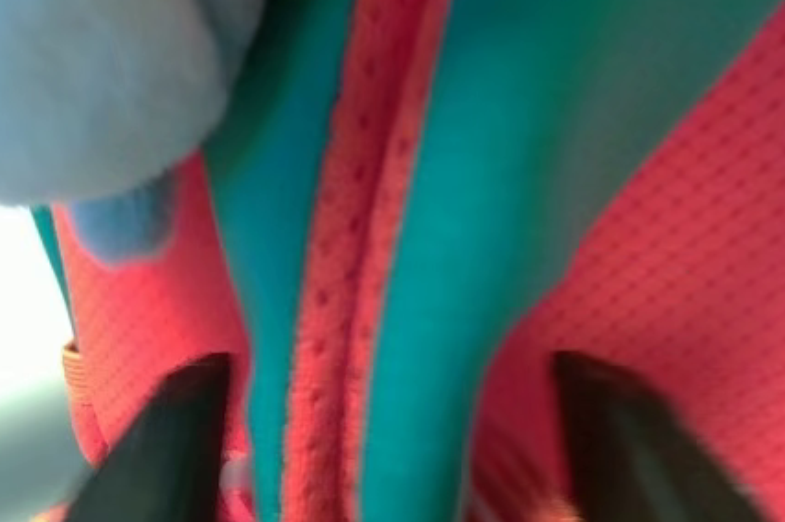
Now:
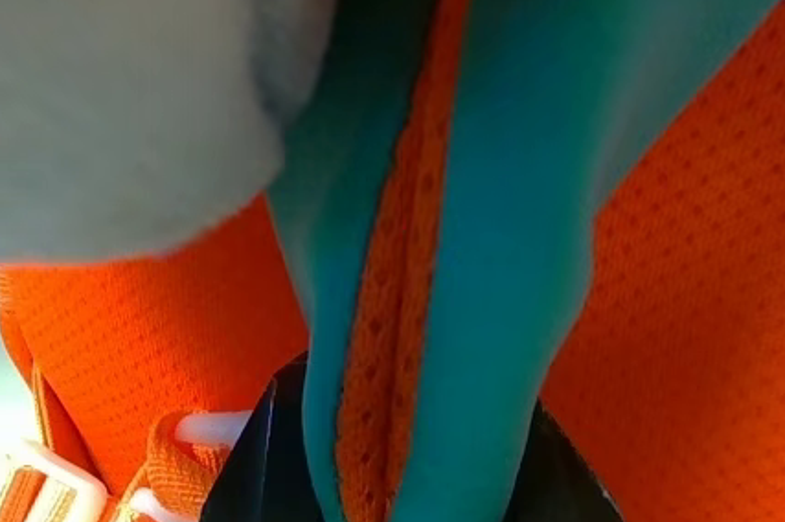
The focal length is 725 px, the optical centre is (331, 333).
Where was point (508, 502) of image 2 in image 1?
on the gripper
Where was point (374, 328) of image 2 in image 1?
moved
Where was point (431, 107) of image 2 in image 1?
moved
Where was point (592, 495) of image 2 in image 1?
on the gripper
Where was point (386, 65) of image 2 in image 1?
moved
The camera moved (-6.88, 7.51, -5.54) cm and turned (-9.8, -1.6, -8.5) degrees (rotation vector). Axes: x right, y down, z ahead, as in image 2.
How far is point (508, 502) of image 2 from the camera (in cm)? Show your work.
Same point in image 1: it moves with the camera, so can't triangulate
Depth by eye ~ 8.2 cm
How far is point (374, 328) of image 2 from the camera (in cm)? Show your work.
Same point in image 1: it moved, so can't triangulate
Depth by eye ~ 7.1 cm
